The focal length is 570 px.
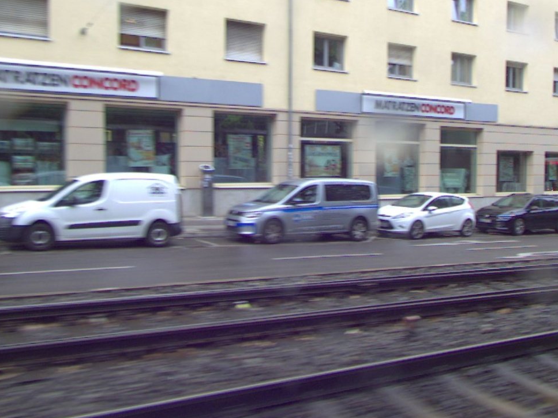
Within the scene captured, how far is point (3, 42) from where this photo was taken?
651 inches

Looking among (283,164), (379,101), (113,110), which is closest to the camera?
(283,164)

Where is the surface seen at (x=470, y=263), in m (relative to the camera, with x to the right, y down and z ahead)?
(3.19, 0.87, 9.49)

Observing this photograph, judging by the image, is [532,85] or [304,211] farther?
[532,85]

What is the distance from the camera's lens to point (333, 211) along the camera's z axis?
16.7m

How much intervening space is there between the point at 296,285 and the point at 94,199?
723 cm

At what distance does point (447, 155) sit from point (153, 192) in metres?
56.3

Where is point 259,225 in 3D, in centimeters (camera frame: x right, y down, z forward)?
(-52, 43, 1561)

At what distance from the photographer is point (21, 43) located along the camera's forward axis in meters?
16.8

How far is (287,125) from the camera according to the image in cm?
2153

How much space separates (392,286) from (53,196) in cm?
837

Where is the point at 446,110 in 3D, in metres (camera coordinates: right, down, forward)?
(7.68, -4.34, 25.84)

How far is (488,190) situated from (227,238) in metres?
16.8

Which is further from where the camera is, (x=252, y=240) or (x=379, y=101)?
(x=379, y=101)

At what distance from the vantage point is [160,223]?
14.1 metres

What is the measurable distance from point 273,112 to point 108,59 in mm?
6306

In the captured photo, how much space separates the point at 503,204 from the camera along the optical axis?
21.0m

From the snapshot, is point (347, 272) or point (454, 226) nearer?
point (347, 272)

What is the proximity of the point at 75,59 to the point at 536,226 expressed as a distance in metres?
18.0

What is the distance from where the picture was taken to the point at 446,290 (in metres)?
7.20

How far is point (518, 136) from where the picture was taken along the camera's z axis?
93.3 feet

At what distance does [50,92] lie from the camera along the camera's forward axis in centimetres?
1720

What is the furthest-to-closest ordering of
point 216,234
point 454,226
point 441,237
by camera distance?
point 454,226
point 441,237
point 216,234
